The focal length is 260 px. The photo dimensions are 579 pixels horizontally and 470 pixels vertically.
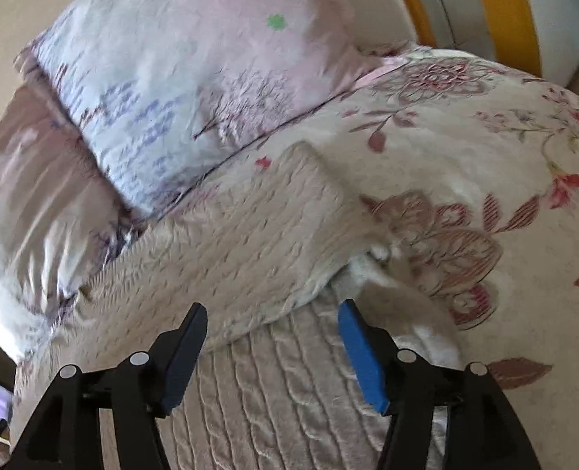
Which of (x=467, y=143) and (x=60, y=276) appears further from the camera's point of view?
(x=60, y=276)

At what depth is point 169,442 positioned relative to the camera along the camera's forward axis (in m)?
0.107

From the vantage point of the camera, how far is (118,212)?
317mm

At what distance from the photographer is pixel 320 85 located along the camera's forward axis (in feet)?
0.949

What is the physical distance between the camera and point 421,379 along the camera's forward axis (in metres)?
0.062

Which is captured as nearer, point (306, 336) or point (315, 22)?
point (306, 336)

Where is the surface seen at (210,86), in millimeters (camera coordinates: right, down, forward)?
(-87, -171, 255)

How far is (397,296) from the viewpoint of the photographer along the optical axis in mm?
108

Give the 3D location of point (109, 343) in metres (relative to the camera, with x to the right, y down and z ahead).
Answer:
(-0.176, 0.107, 0.196)

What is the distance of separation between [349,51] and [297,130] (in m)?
0.155

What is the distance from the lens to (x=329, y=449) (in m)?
0.081

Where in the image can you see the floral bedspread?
[528,261]

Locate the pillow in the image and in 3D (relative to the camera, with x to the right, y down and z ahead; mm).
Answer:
[198,62], at (-99, -196, 235)

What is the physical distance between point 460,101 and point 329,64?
0.166 meters

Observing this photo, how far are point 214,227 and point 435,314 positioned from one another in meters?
0.191

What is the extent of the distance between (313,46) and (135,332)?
0.362 m

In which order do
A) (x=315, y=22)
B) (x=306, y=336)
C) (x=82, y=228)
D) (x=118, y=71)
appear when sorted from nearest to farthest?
(x=306, y=336)
(x=118, y=71)
(x=315, y=22)
(x=82, y=228)

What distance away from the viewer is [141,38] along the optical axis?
203mm

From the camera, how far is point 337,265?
0.128 metres
